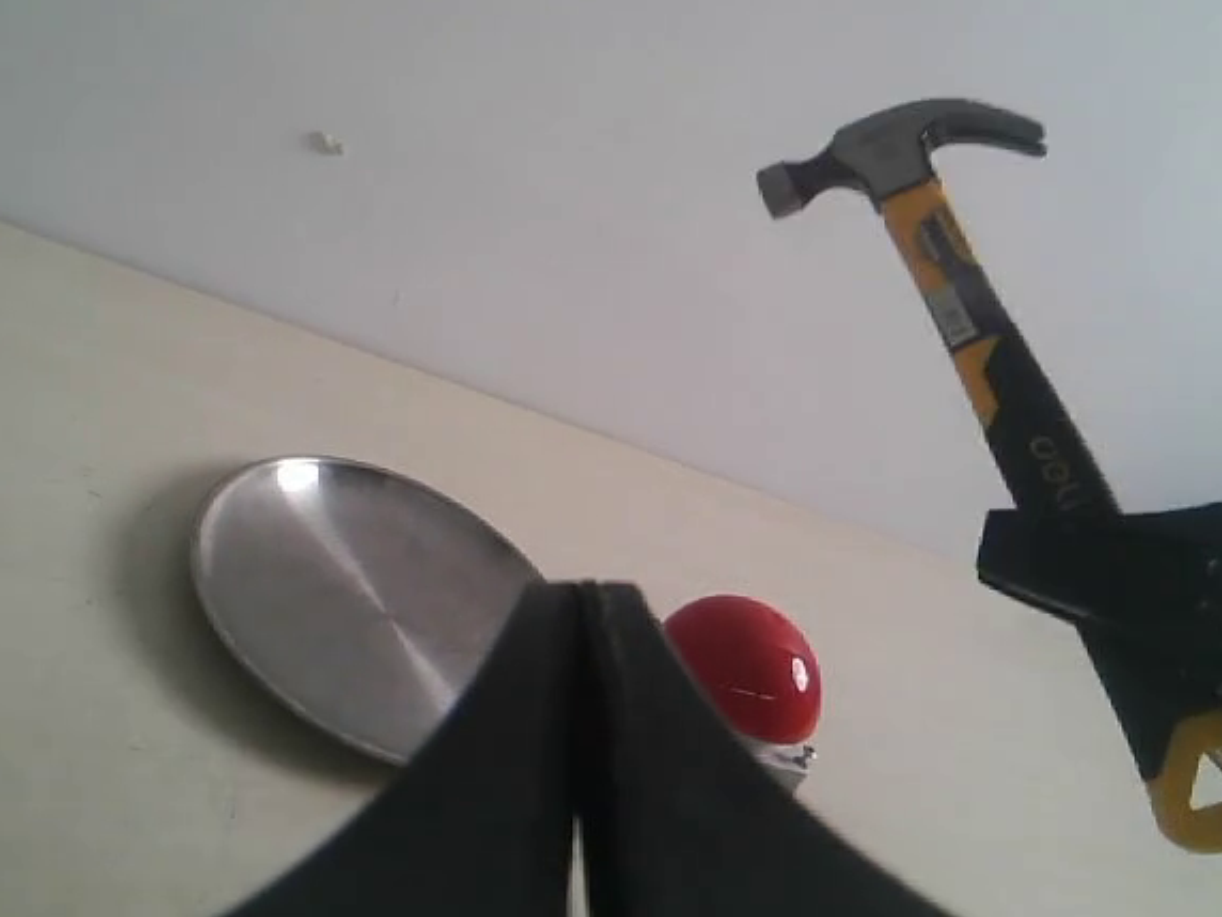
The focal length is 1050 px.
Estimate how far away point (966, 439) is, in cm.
91.3
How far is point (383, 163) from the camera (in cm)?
65.6
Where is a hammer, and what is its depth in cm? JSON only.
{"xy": [1075, 490], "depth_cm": 29.3}
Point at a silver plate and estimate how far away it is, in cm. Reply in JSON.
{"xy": [357, 591], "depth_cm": 49.9}
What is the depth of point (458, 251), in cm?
70.2
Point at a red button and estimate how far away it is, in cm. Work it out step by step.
Location: (746, 655)
Opposite edges: (707, 597), (806, 737)
Apparent size = √((806 − 707)² + (737 − 597)²) = 171 px
Real size ≈ 8.3 cm
Depth = focal length × real size / apparent size = 1050 × 8.3 / 171 = 51.0 cm
